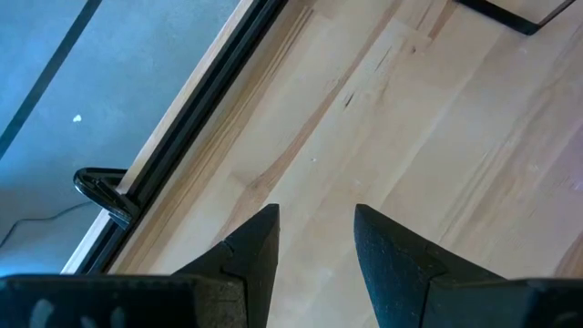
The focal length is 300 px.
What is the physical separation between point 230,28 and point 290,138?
4.86 inches

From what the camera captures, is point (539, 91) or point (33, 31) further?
point (33, 31)

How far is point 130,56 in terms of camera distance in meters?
1.368

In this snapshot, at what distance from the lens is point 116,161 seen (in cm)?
133.4

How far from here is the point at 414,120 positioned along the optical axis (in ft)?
0.861

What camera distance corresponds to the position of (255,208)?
0.933ft

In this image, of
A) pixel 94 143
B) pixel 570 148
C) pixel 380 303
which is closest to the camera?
pixel 380 303

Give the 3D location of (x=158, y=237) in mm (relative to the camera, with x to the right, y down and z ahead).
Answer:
(-138, 73, 302)

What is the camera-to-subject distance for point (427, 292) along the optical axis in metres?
0.060

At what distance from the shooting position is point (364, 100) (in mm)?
272

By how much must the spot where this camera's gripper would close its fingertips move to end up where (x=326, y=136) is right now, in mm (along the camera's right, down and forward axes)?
(21, -47, 167)

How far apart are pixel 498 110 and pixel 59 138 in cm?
175.0

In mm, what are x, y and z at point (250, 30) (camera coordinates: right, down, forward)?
(-41, -130, 280)

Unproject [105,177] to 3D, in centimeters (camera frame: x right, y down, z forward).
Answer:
(-19.4, 1.1, 30.2)

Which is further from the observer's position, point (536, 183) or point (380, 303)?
point (536, 183)

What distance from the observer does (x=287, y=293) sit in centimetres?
27.2

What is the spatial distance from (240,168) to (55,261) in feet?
5.141

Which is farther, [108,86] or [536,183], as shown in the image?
[108,86]

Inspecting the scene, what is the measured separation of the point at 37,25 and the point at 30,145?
622 mm

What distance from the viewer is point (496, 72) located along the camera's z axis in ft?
0.828

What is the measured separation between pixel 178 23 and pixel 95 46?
1.476 feet

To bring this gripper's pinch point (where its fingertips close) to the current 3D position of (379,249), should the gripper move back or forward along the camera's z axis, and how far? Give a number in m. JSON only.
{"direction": "back", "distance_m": 0.028}

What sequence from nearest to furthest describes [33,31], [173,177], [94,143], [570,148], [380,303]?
[380,303] < [570,148] < [173,177] < [94,143] < [33,31]

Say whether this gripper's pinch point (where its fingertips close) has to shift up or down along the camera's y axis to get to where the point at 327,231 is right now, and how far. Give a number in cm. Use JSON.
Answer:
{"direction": "down", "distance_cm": 4.1}

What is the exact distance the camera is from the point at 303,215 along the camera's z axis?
0.901ft

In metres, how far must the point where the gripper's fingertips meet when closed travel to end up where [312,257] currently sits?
0.173

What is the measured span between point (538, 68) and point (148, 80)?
1425mm
